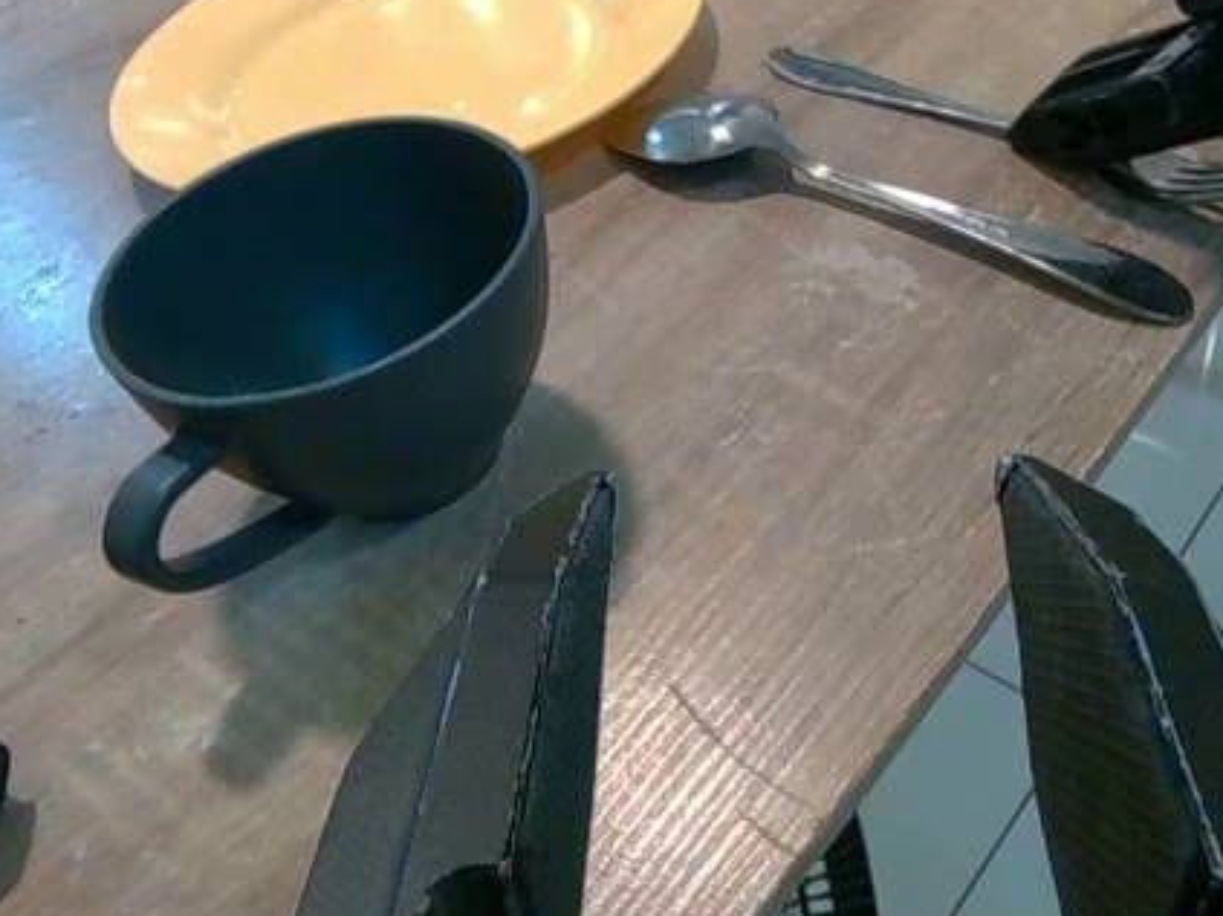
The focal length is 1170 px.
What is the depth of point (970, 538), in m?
0.247
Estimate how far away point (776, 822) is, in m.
0.209
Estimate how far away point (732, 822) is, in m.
0.210
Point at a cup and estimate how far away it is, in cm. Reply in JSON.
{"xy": [328, 310], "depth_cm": 28.4}
